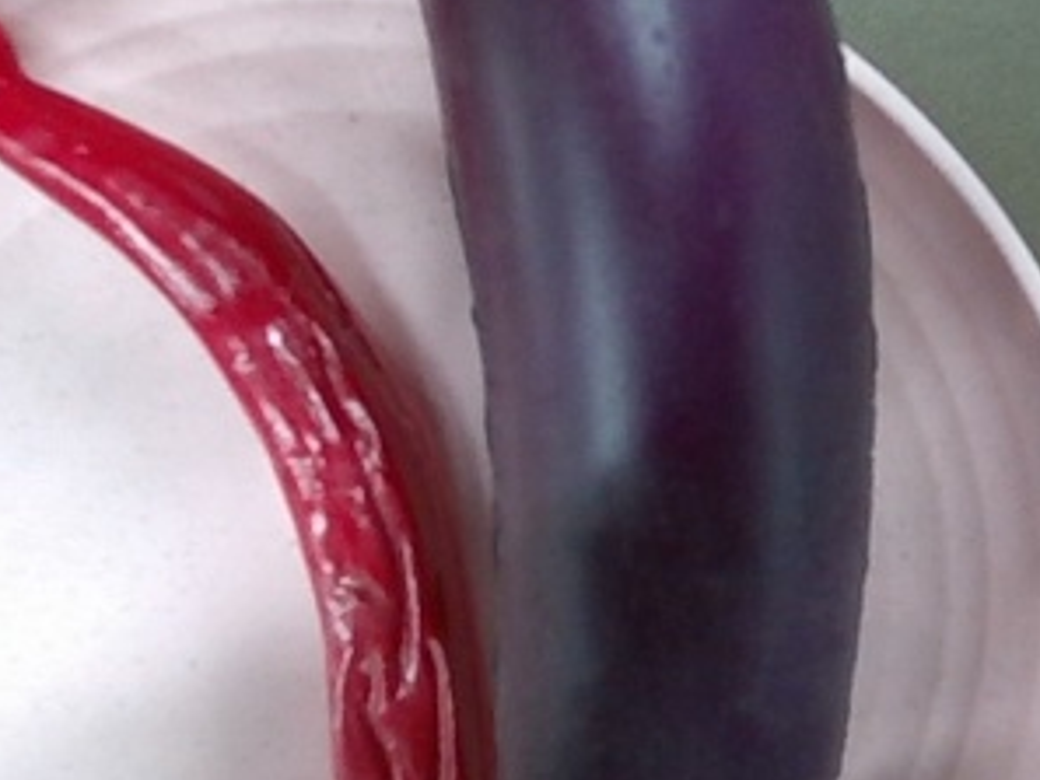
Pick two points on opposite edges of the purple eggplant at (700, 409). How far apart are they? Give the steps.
Real size ≈ 3.6 cm
Edge pixels: (489, 421), (871, 400)
Size in the image = √((871 - 489)² + (421 - 400)²) = 383 px
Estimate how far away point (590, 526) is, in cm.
12.3
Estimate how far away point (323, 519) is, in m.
0.166
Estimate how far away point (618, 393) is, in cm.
11.8
